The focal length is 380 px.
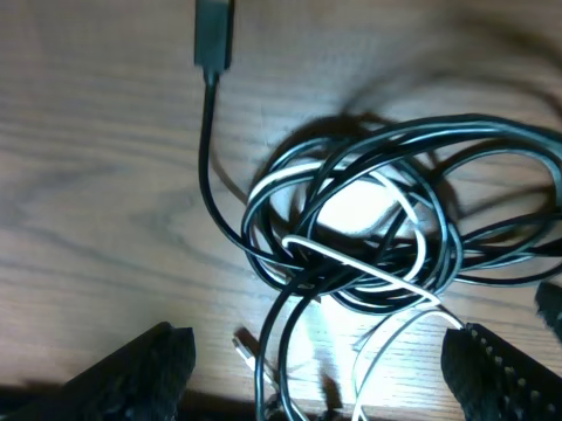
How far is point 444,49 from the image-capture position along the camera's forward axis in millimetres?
155

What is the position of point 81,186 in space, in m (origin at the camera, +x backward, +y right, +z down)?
(-0.219, -0.108, -0.013)

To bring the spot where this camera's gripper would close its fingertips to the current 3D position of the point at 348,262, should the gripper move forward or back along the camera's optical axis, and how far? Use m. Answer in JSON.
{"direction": "forward", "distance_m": 0.088}

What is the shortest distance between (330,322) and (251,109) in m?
0.143

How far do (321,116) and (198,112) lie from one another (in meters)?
0.059

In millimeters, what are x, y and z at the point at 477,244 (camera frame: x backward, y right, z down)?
(-196, 106, 19)

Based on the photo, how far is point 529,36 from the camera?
0.480 feet

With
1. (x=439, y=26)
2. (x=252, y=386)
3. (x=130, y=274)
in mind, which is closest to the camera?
(x=439, y=26)

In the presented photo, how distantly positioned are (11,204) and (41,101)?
0.072 meters

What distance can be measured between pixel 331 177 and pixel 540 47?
0.340 feet

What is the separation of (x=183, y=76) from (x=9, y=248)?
0.544 ft

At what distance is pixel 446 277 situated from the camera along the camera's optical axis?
188mm

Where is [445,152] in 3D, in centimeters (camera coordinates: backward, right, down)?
(-17.6, 7.9, -2.8)

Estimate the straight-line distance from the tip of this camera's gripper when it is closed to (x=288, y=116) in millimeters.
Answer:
116

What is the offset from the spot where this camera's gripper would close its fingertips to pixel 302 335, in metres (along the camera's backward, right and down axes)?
(-0.158, 0.006, 0.049)

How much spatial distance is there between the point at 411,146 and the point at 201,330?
7.42 inches

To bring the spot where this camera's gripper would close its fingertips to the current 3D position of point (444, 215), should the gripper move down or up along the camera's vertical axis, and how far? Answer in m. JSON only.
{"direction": "up", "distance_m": 0.031}

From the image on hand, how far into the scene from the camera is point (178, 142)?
0.645 feet

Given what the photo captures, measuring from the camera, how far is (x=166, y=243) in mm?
231

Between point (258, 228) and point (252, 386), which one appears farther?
point (252, 386)

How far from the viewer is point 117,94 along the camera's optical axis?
0.620 ft

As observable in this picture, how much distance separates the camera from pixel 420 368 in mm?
254

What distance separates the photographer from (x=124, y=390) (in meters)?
0.074

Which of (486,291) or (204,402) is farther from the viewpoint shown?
(204,402)

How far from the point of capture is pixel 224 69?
168mm

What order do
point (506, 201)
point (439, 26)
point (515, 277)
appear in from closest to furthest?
point (439, 26) → point (506, 201) → point (515, 277)

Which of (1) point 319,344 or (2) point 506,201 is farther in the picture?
(1) point 319,344
